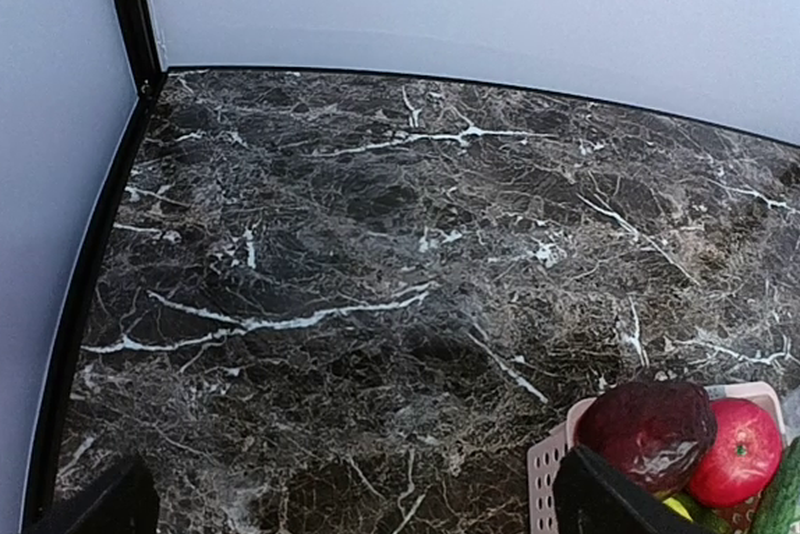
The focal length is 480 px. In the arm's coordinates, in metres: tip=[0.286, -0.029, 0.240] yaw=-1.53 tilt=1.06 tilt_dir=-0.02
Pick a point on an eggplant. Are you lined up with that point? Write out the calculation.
Eggplant: pixel (654, 430)
Where the gripper would land if lowered straight down: (322, 518)
Offset right in the image ≈ 0.159 m
Offset up in the image ≈ 0.020 m
Image right, in the arm's axes = (cos(yaw), sin(yaw)) = (cos(-1.53), sin(-1.53)) = (0.041, -0.999)
Image up, in the arm's axes = (-sin(yaw), cos(yaw)) = (0.999, 0.041)
Move = offset right × image right + offset up × image up = 0.159 × (0.041, -0.999) + 0.020 × (0.999, 0.041) = (0.026, -0.158) m
New position = tip + move = (0.286, -0.029) + (0.026, -0.158) = (0.312, -0.187) m
Length of the move = √(0.026² + (-0.158)²) = 0.160 m
Lined up (within 0.02 m)? 0.160 ≥ 0.02, so no
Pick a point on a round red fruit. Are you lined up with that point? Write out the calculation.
Round red fruit: pixel (718, 480)
Where the gripper would land if lowered straight down: (322, 518)
Offset right in the image ≈ 0.237 m
Offset up in the image ≈ -0.016 m, ignoring height (the point only appears above the landing spot because of the viewpoint)
Image right, in the arm's axes = (cos(yaw), sin(yaw)) = (cos(-1.53), sin(-1.53)) = (0.041, -0.999)
Image up, in the arm's axes = (-sin(yaw), cos(yaw)) = (0.999, 0.041)
Move = offset right × image right + offset up × image up = 0.237 × (0.041, -0.999) + (-0.016) × (0.999, 0.041) = (-0.006, -0.237) m
New position = tip + move = (0.286, -0.029) + (-0.006, -0.237) = (0.280, -0.266) m
Length of the move = √((-0.006)² + (-0.237)²) = 0.237 m
Lined up (within 0.02 m)? 0.237 ≥ 0.02, so no
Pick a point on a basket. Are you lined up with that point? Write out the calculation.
Basket: pixel (545, 455)
Where the gripper would land if lowered straight down: (322, 518)
Offset right in the image ≈ 0.146 m
Offset up in the image ≈ 0.031 m
Image right, in the arm's axes = (cos(yaw), sin(yaw)) = (cos(-1.53), sin(-1.53)) = (0.041, -0.999)
Image up, in the arm's axes = (-sin(yaw), cos(yaw)) = (0.999, 0.041)
Move = offset right × image right + offset up × image up = 0.146 × (0.041, -0.999) + 0.031 × (0.999, 0.041) = (0.037, -0.145) m
New position = tip + move = (0.286, -0.029) + (0.037, -0.145) = (0.323, -0.174) m
Length of the move = √(0.037² + (-0.145)²) = 0.150 m
Lined up (within 0.02 m)? 0.150 ≥ 0.02, so no
